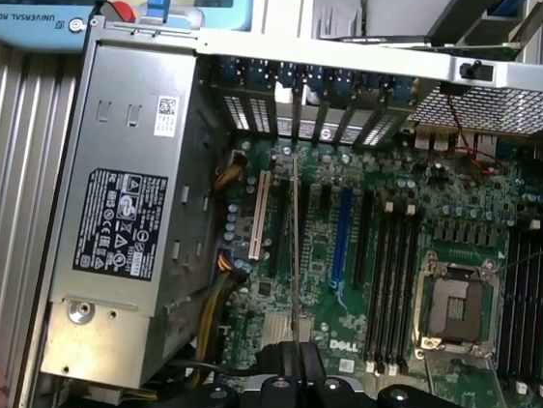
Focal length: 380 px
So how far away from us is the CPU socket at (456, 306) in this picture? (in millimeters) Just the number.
360
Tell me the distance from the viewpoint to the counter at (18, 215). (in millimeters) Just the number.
406
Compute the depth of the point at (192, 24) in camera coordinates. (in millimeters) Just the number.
273
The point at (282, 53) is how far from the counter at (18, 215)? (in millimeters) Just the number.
345
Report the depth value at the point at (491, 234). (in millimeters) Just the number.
365
